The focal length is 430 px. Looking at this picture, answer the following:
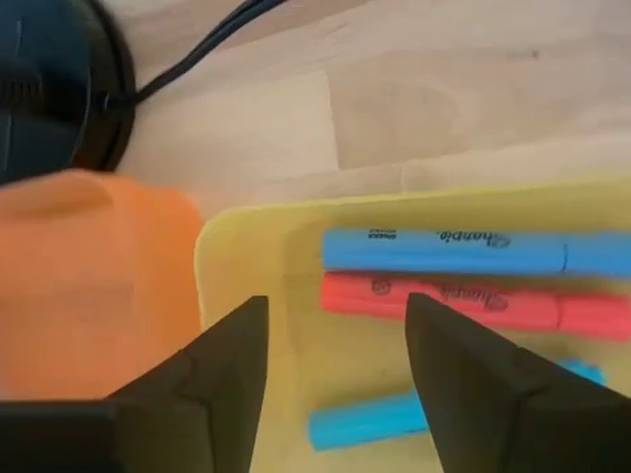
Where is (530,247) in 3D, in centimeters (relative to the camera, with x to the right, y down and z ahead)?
(8.3, 0.4, 16.8)

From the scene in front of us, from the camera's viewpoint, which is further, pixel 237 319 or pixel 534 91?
pixel 534 91

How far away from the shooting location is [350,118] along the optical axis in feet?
0.640

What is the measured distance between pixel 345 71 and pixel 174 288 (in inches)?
4.89

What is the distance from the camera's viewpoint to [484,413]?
0.234ft

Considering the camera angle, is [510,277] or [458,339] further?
[510,277]

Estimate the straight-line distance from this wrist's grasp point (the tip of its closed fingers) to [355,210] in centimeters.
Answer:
9.5

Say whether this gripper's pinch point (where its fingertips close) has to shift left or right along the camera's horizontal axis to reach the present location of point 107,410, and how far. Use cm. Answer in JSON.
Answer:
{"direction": "left", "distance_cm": 2.4}

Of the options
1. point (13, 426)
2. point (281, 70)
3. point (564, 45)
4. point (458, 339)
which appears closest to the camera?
point (13, 426)

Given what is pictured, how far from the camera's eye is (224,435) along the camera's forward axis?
6.3 cm

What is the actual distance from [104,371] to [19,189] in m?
0.127

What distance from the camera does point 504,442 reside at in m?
0.066

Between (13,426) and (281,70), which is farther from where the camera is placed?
(281,70)

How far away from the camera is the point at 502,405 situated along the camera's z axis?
6.6 cm

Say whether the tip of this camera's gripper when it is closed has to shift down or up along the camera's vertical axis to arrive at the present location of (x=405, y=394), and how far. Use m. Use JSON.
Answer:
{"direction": "down", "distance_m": 0.054}

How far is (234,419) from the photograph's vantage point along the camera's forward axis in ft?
0.225

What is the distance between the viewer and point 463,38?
0.181 metres

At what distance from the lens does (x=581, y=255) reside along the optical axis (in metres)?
0.163

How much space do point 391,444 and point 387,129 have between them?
5.93 inches

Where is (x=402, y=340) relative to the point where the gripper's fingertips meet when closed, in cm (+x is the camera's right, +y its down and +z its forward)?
(3.4, 3.0, 9.1)

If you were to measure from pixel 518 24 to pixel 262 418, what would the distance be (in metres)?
0.219

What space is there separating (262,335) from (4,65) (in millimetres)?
171

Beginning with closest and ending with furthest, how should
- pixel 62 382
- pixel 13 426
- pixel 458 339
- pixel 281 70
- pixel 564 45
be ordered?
pixel 13 426, pixel 458 339, pixel 564 45, pixel 281 70, pixel 62 382

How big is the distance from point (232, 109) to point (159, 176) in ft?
0.174

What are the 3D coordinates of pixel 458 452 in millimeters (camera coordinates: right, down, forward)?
(27, 41, 80)

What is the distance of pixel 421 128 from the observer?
0.188 metres

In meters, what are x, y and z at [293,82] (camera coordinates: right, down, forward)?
(-0.010, -0.072, 0.199)
